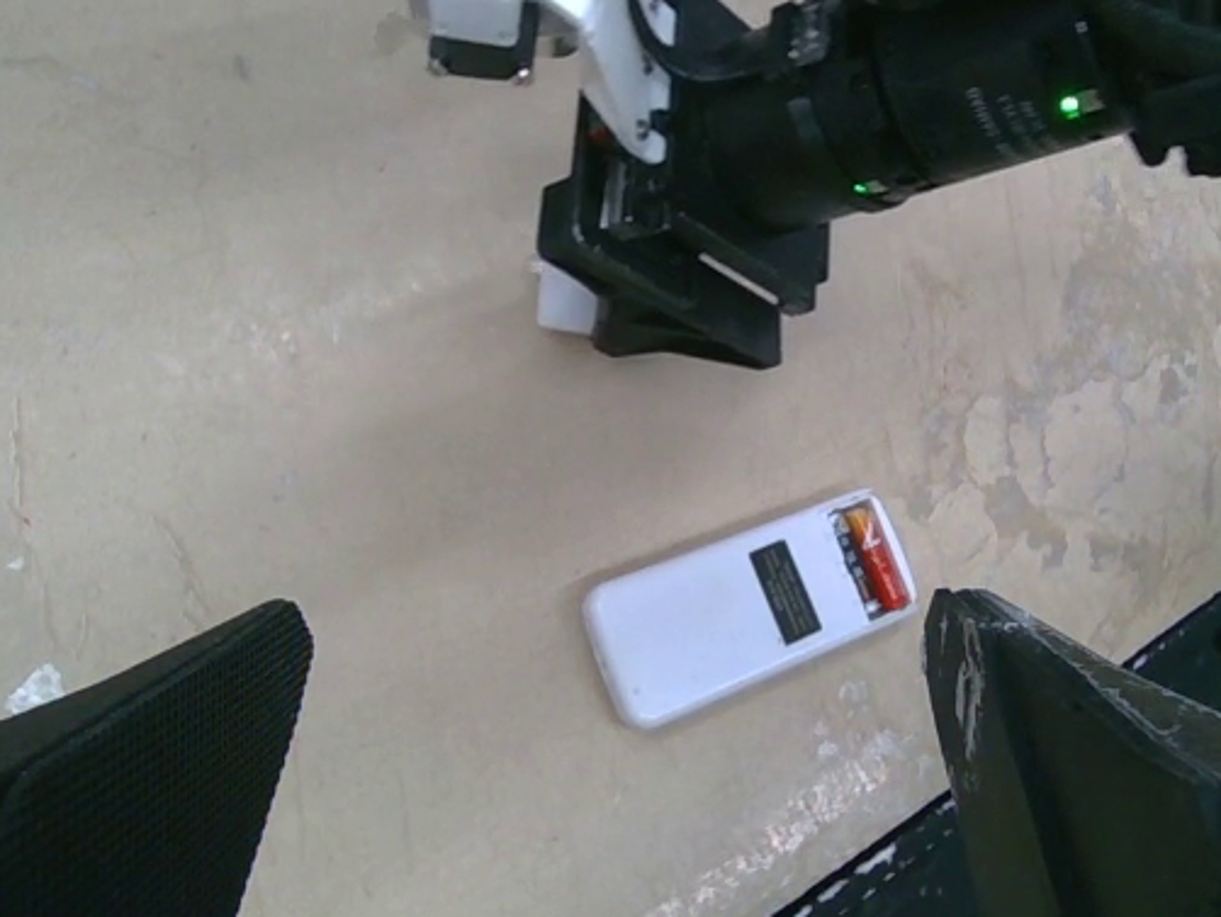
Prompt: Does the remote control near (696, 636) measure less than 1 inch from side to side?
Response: nope

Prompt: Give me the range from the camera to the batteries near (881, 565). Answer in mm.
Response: In camera coordinates, the batteries near (881, 565) has a depth of 418 millimeters.

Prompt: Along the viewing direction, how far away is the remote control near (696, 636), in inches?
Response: The distance between the lens and the remote control near (696, 636) is 14.8 inches.

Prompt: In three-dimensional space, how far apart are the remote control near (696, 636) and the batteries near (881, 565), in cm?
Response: The 3D distance between the remote control near (696, 636) and the batteries near (881, 565) comes to 8.8 centimeters.

